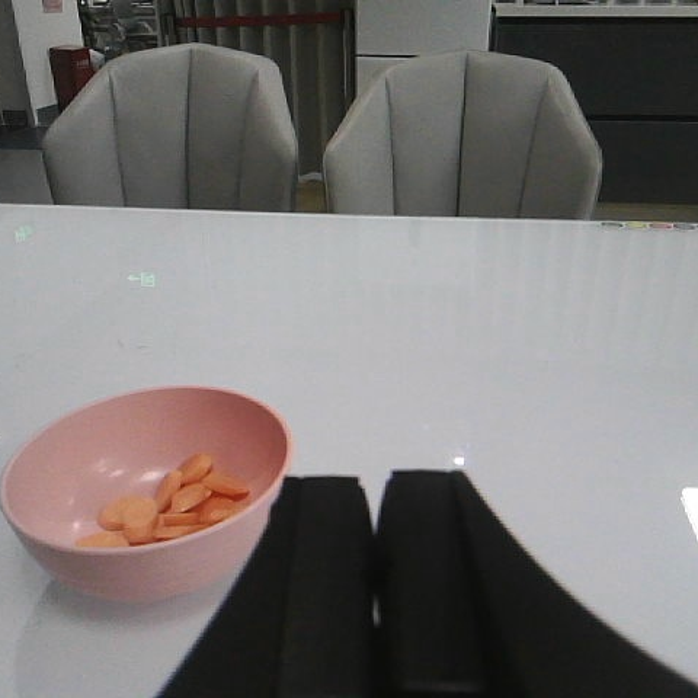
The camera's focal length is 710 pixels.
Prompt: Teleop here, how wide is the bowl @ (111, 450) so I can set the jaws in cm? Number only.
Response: 12.4

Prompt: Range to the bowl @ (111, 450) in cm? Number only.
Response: 38.7

